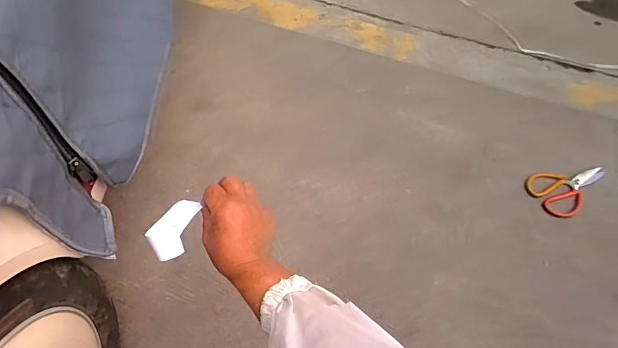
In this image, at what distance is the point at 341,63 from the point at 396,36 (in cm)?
25.3

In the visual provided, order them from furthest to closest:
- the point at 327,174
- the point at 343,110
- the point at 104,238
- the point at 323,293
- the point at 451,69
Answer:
the point at 451,69
the point at 343,110
the point at 327,174
the point at 104,238
the point at 323,293

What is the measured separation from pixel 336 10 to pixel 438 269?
904 millimetres

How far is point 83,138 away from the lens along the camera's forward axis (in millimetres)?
498

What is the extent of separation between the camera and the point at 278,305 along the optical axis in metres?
0.37

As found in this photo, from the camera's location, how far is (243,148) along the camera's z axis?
0.91 metres

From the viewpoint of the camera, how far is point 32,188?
0.38 m

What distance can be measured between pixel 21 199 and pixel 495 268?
0.73 meters

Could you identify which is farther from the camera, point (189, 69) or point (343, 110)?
point (189, 69)

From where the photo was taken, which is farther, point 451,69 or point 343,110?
point 451,69

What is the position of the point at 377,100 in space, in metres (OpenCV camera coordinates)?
(0.181, -0.194, 0.990)

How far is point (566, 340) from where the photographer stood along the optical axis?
0.67m

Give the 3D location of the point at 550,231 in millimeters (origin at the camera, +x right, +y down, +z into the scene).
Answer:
(506, 119, 795)

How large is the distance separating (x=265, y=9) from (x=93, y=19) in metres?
0.78

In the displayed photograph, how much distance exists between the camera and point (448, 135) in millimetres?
929

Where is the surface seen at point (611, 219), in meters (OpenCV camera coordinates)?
(0.626, 0.093, 0.784)

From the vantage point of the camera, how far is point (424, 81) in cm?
98.4

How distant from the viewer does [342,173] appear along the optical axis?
0.89m

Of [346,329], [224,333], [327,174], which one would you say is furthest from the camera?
[327,174]

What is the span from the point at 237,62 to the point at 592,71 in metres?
1.02

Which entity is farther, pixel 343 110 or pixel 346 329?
pixel 343 110

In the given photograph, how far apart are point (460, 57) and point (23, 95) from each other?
1001mm

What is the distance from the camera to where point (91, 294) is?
1.740 ft
